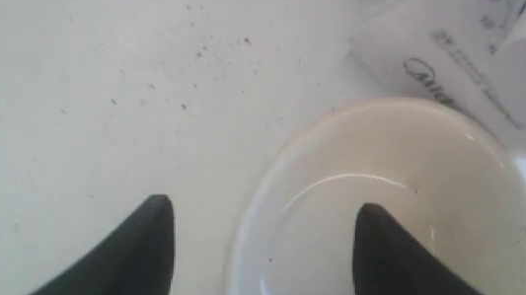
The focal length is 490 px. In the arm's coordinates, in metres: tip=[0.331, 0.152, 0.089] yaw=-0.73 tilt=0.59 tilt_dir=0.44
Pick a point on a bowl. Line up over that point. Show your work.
Bowl: at (452, 177)
Where the gripper would land: (222, 244)
Gap right in the image ≈ 0.086 m
Gap up in the image ≈ 0.029 m
Image right, in the arm's axes = (cos(yaw), sin(yaw)) = (cos(-0.73), sin(-0.73)) = (0.745, -0.667)
Image up, in the arm's axes = (-sin(yaw), cos(yaw)) = (0.667, 0.745)
Move = gap right × image right + gap up × image up = 0.086 × (0.745, -0.667) + 0.029 × (0.667, 0.745) = (0.083, -0.036) m
Goal = tip + move = (0.331, 0.152) + (0.083, -0.036) = (0.414, 0.116) m
Length of the move = √(0.083² + (-0.036)²) = 0.090 m
Lined up before moving (within 0.02 m)? 0.090 ≥ 0.02, so no
